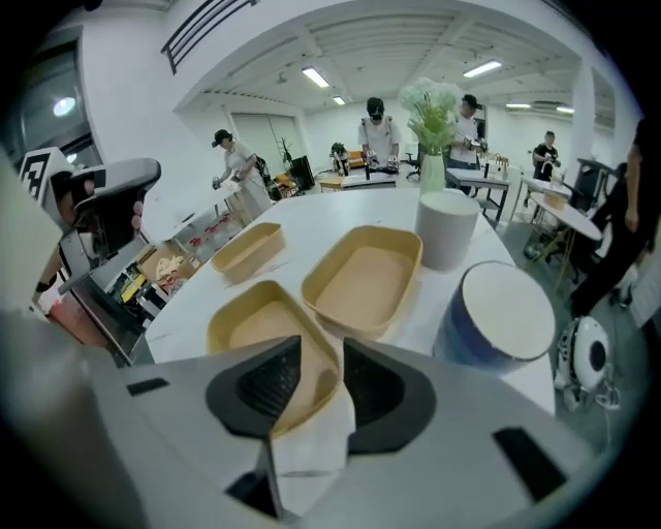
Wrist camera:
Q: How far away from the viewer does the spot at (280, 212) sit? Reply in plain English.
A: From the lens, the spot at (280, 212) is about 54.1 cm away.
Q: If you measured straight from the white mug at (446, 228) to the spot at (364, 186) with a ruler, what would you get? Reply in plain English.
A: Straight-line distance, the white mug at (446, 228) to the spot at (364, 186): 167.9 cm.
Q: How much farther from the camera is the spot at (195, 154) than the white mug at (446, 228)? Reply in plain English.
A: In this image, the spot at (195, 154) is behind the white mug at (446, 228) by roughly 154.2 cm.
